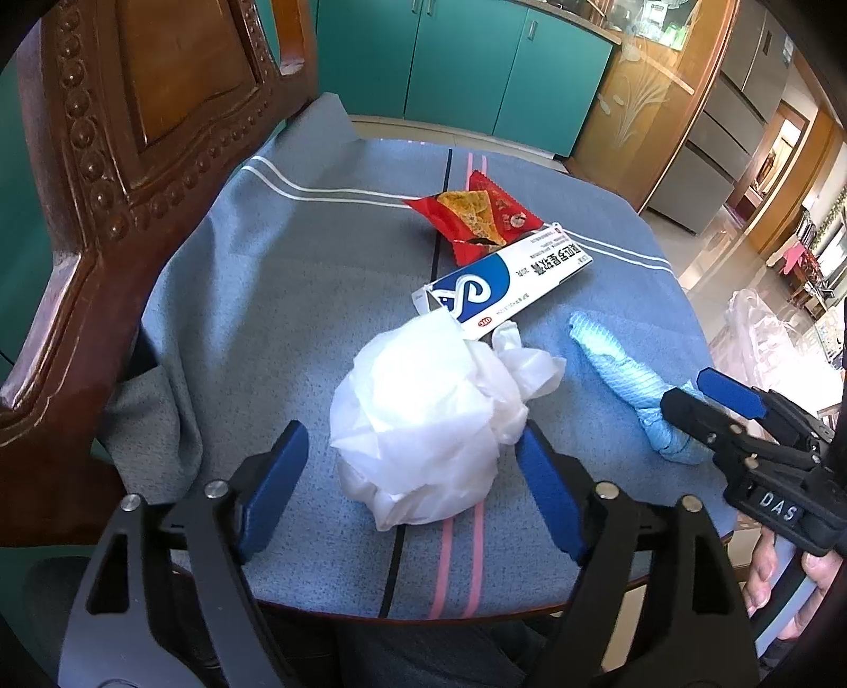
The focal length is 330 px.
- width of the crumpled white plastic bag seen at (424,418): 6 centimetres
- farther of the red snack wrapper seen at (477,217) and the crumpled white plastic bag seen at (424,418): The red snack wrapper
